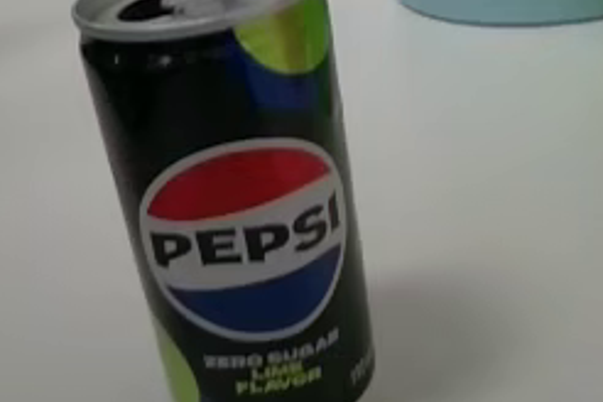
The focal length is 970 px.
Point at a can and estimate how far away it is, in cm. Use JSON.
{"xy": [219, 113], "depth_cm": 18.2}
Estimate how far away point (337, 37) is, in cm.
45.2
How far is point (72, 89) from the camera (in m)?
0.45
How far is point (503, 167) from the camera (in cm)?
31.6
